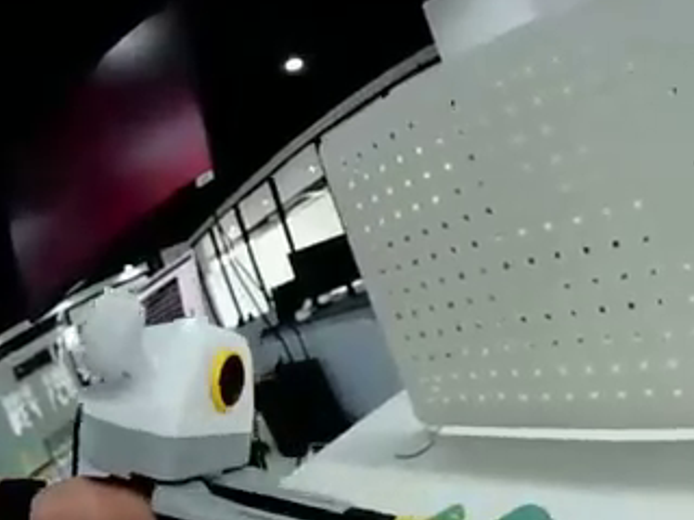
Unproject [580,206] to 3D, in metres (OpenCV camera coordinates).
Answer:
(0.175, -0.047, 0.321)

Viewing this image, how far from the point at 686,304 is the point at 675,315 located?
0.013 metres

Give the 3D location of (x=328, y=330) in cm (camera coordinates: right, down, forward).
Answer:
(-10.5, 38.4, 254.2)

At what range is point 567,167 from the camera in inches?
12.68

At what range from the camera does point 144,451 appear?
15.3 cm

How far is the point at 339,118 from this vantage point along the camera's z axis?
452.2cm

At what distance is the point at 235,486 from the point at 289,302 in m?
2.888

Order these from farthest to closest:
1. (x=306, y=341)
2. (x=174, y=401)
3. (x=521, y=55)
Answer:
(x=306, y=341)
(x=521, y=55)
(x=174, y=401)

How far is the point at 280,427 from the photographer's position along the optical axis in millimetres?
2733

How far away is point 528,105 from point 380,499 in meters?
0.395

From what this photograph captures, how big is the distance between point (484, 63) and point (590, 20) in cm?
9.8

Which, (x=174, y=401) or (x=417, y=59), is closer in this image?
(x=174, y=401)

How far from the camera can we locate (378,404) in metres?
2.403

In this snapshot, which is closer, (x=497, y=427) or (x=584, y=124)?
(x=584, y=124)

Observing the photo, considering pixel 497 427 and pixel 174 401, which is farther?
pixel 497 427

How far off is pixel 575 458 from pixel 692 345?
0.490 ft

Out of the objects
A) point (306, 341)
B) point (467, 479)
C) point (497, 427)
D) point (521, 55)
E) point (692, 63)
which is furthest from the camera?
point (306, 341)

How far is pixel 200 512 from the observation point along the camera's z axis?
141 mm

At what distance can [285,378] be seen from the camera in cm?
271.2

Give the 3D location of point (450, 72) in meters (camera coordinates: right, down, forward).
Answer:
(0.078, -0.170, 0.380)

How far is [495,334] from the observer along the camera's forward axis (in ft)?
1.356

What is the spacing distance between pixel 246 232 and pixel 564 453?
19.372 ft

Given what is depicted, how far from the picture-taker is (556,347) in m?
0.366
